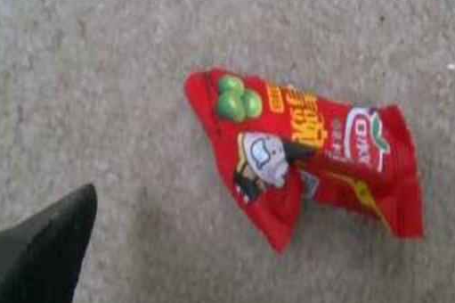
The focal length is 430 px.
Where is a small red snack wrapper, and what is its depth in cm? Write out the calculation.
Pixel: (288, 145)
Edges: (216, 163), (413, 142)
Apparent size = sqrt((413 - 216)^2 + (163 - 142)^2) = 198 px
Physical size ≈ 6.5 cm
Depth = focal length * physical size / apparent size = 430 * 6.5 / 198 = 14.1 cm
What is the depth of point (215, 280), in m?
0.147
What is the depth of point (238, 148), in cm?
12.8
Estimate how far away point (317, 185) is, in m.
0.142
